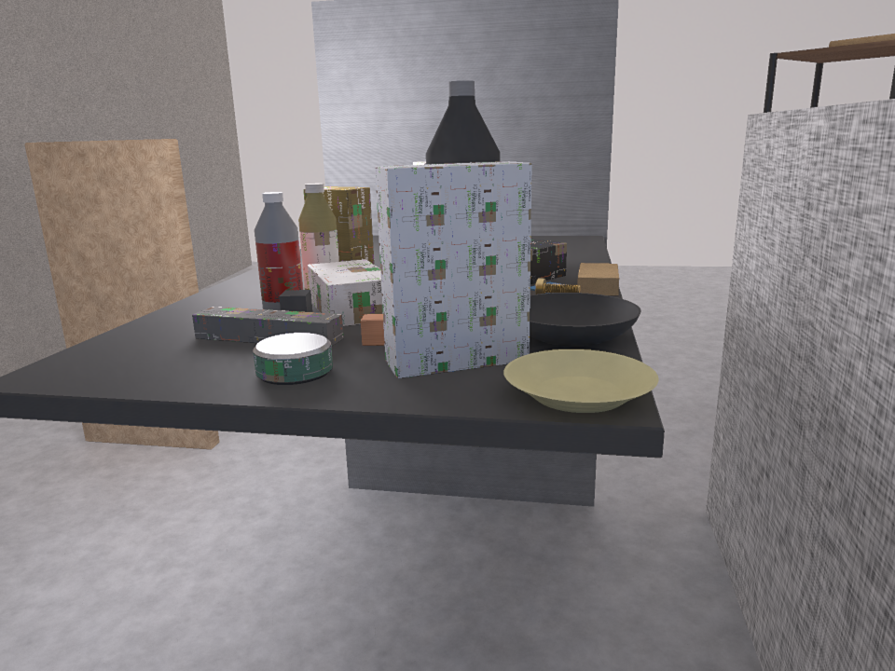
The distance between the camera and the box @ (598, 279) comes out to 104 centimeters.
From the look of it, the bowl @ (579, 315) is 89 centimeters from the camera.
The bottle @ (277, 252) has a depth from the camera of 97 centimeters.
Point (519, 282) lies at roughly 72 centimeters from the camera.
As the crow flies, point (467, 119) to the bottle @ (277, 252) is 38 centimeters.
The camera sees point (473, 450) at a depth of 190 centimeters.
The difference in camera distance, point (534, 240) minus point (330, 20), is -41 centimeters.
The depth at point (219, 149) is 508 centimeters.
